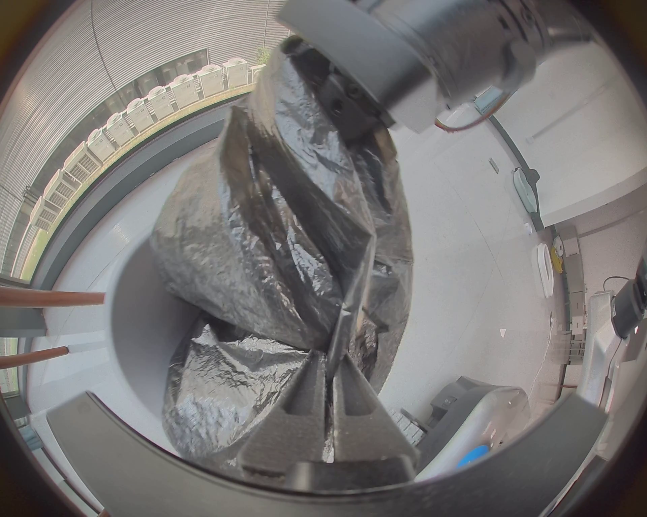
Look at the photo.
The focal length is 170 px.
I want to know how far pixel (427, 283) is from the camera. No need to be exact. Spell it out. Four hundred fifty-one millimetres.
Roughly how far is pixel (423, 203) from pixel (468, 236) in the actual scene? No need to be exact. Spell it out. Two hundred fifty-three millimetres.
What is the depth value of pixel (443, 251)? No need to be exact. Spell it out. Four hundred ninety-two millimetres.
